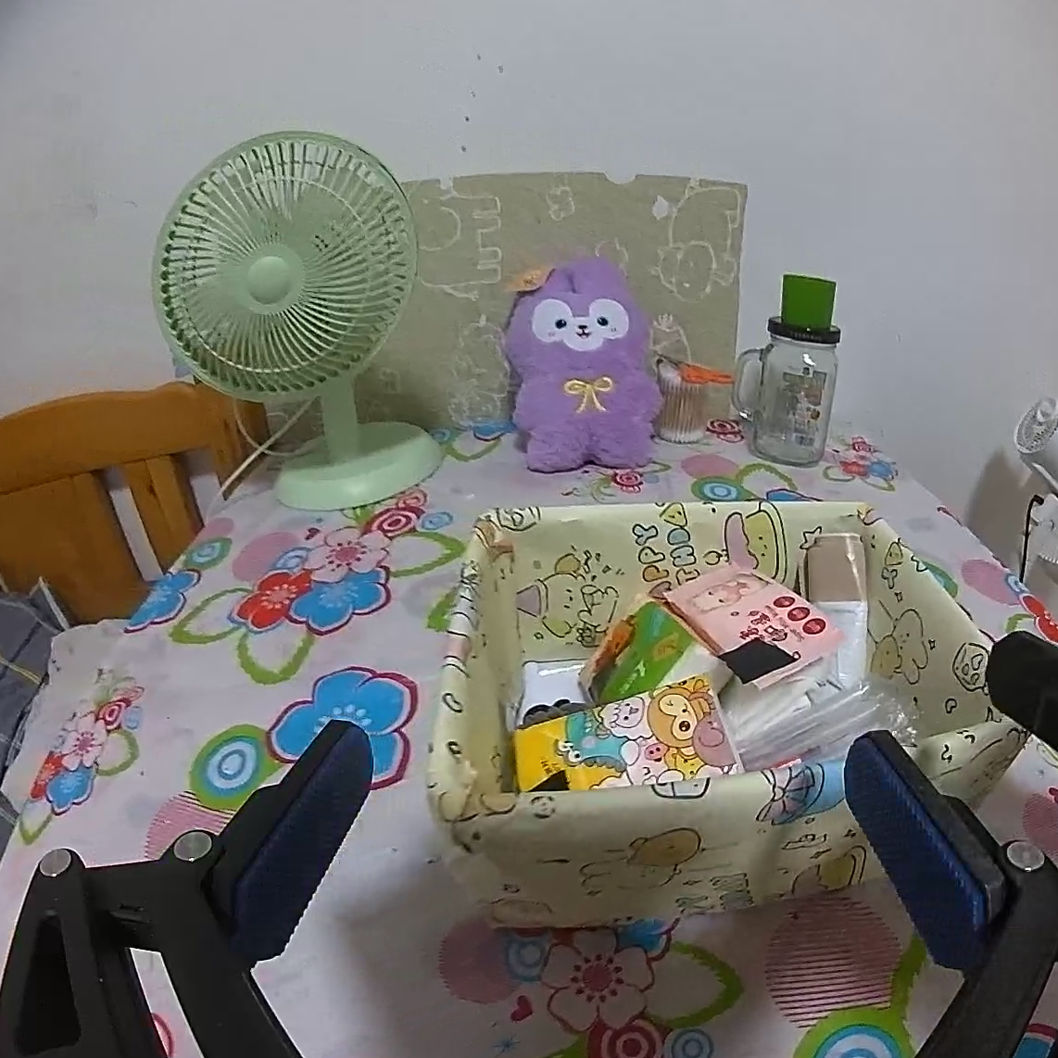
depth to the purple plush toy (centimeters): 48.8
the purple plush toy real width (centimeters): 12.5
